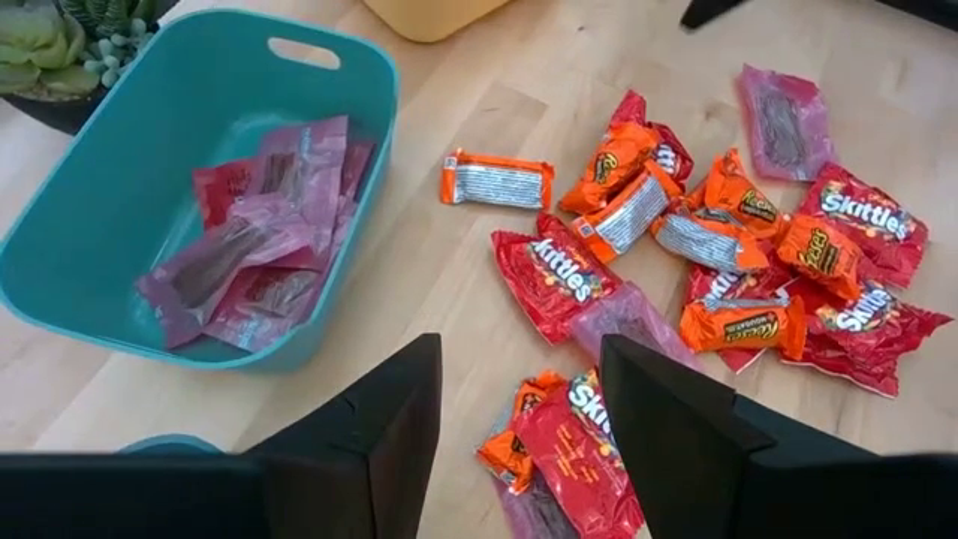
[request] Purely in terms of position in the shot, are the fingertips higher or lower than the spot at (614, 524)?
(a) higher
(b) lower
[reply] (a) higher
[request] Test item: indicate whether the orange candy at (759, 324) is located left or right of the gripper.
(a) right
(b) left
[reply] (a) right
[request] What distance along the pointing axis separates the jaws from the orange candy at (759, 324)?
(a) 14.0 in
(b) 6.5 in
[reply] (b) 6.5 in
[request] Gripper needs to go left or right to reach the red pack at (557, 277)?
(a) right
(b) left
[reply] (a) right
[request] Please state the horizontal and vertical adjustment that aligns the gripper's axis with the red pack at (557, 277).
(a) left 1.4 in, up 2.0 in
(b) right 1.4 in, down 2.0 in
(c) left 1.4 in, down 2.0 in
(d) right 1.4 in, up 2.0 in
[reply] (b) right 1.4 in, down 2.0 in
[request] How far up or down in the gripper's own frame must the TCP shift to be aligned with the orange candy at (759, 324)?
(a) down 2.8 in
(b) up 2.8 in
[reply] (a) down 2.8 in
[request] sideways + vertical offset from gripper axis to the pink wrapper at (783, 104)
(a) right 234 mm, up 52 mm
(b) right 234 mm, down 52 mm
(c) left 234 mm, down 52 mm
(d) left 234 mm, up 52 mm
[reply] (a) right 234 mm, up 52 mm
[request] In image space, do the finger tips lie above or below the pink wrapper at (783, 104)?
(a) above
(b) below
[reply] (b) below
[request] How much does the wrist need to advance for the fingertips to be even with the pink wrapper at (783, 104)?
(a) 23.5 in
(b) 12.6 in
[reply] (b) 12.6 in
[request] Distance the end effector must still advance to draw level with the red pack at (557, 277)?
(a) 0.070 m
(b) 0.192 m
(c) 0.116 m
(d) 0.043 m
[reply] (b) 0.192 m
